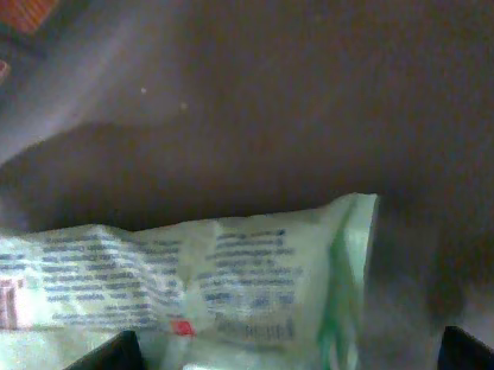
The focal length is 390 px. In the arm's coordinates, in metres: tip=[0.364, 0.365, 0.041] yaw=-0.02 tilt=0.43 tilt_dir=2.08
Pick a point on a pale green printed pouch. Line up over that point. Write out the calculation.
Pale green printed pouch: at (235, 289)
Going straight down, the gripper lands at: (289, 350)
Gap right in the picture ≈ -0.010 m
Gap up in the picture ≈ 0.017 m
Picture right, in the arm's axes = (cos(yaw), sin(yaw)) = (cos(-0.02), sin(-0.02)) = (1.000, -0.020)
Picture up, in the arm's axes = (-sin(yaw), cos(yaw)) = (0.020, 1.000)
Move = gap right * picture right + gap up * picture up = -0.010 * (1.000, -0.020) + 0.017 * (0.020, 1.000) = (-0.010, 0.017) m
Goal = tip + move = (0.364, 0.365) + (-0.010, 0.017) = (0.354, 0.382) m
Distance to move = sqrt((-0.010)^2 + 0.017^2) = 0.01972 m
Lined up already (within 0.02 m)? 0.01972 < 0.02, so yes
